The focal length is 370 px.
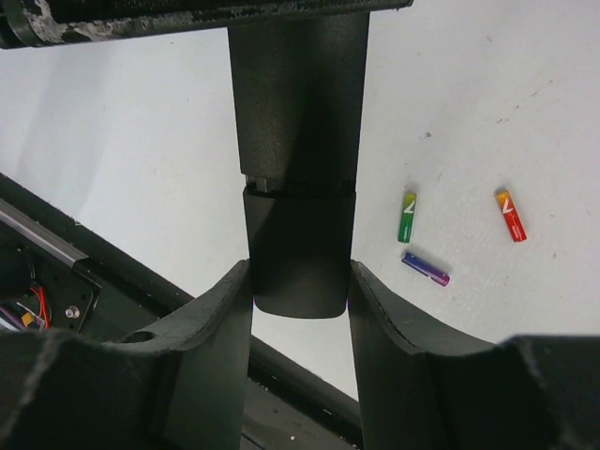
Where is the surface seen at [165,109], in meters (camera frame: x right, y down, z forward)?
(-0.138, -0.117, 0.362)

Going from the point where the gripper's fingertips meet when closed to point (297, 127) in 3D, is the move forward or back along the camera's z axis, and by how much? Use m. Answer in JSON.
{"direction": "back", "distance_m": 0.040}

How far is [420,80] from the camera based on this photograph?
0.31 meters

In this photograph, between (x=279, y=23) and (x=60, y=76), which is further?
(x=60, y=76)

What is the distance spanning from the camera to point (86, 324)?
407 mm

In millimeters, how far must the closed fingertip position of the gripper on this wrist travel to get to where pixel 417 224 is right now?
201

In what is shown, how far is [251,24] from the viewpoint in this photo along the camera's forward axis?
0.322ft

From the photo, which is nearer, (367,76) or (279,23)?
(279,23)

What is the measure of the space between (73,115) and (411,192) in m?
0.36

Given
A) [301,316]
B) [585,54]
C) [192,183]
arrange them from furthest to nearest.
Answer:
[192,183] → [585,54] → [301,316]

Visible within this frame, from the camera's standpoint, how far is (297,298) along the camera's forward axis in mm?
139

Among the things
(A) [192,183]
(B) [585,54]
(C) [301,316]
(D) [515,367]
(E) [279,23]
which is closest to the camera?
(D) [515,367]

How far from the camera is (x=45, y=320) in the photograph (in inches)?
15.96

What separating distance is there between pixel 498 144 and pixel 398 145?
0.08 meters

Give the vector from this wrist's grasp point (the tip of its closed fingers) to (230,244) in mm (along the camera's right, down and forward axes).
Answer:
(-72, 0, 215)

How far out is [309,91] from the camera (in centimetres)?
10.4

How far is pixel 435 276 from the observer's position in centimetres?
31.6

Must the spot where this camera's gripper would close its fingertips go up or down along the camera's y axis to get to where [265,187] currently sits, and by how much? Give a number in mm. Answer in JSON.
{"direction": "up", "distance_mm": 30}

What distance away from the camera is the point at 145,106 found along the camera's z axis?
366 mm

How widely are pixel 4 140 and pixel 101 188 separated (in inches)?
5.34

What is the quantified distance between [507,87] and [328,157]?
0.838ft

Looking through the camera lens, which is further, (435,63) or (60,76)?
(60,76)

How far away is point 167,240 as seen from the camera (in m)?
0.38

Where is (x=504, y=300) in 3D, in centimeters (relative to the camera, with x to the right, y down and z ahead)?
(17.2, 6.3, 31.3)

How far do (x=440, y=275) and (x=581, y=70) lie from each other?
0.633 feet

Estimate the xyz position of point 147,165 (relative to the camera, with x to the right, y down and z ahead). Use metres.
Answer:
(-0.160, -0.063, 0.374)
